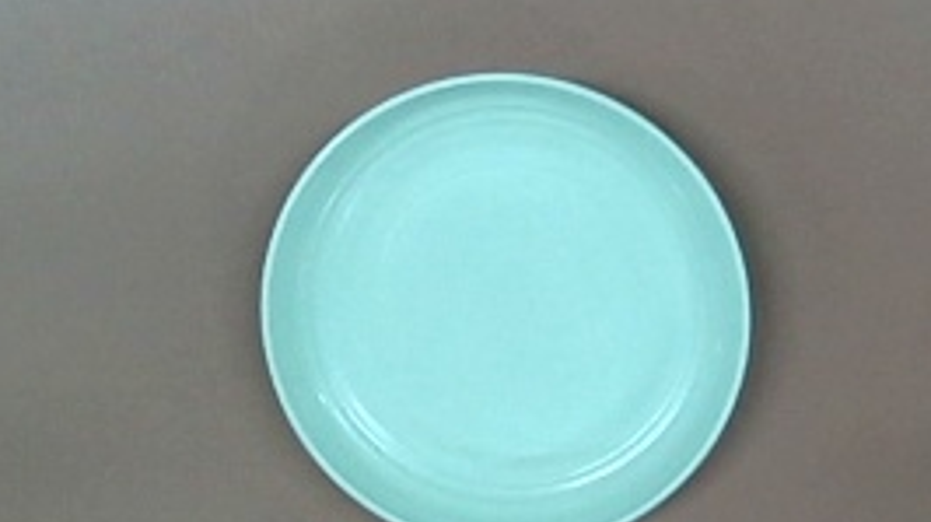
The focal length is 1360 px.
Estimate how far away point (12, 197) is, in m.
0.572
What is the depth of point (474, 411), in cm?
57.7
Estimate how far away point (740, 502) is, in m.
0.589
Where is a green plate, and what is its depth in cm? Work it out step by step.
Pixel: (509, 317)
Edge pixels: (264, 313), (747, 313)
Size in the image = 747 - 264 = 483 px
Actual size: about 19.8 cm
Distance = focal length * actual size / size in the image = 1360 * 19.8 / 483 = 55.8 cm
